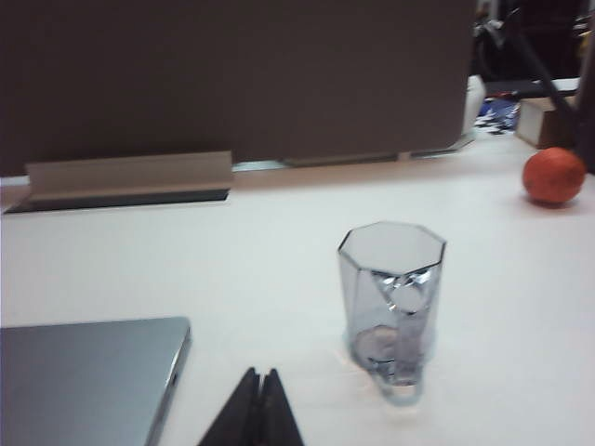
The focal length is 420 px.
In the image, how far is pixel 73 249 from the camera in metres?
0.573

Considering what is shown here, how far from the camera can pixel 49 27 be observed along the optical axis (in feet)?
2.180

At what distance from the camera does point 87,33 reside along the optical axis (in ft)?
2.198

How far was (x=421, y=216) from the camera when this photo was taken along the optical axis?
591mm

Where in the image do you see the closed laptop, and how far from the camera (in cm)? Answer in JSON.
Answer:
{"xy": [87, 375], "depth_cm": 33.6}

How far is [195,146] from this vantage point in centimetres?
76.2

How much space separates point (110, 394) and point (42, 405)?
0.160 feet

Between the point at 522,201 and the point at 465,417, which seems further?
the point at 522,201

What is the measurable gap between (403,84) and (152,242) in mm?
476

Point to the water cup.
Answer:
[390,303]

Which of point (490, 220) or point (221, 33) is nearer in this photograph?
point (490, 220)

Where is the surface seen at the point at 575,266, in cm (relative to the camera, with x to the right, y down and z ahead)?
(29.5, 4.8, 45.9)

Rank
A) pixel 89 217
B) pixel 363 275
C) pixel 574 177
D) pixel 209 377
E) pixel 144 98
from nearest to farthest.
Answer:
1. pixel 363 275
2. pixel 209 377
3. pixel 574 177
4. pixel 89 217
5. pixel 144 98

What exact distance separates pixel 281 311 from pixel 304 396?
10.7 cm

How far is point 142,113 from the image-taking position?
733 mm

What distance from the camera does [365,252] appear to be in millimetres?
353

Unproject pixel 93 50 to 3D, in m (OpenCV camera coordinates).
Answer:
(-0.336, -0.275, 0.682)

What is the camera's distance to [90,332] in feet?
1.251

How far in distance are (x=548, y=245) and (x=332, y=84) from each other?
41.2 centimetres
